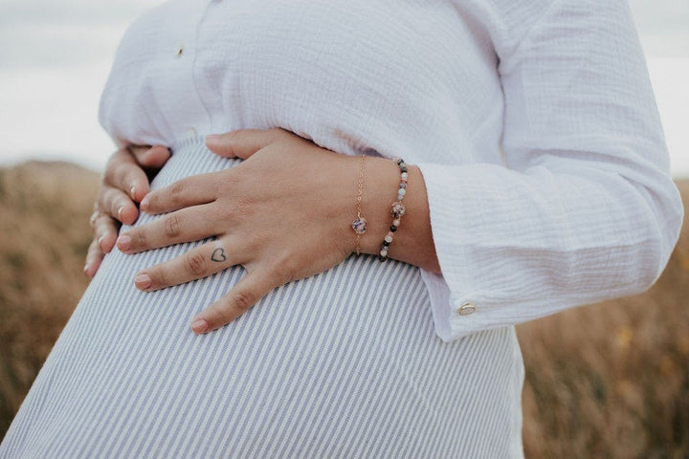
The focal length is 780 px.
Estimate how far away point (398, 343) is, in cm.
51.8
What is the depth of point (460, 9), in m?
0.559
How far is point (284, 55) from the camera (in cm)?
52.5
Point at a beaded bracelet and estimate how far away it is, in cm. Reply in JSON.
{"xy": [395, 209], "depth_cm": 51.5}
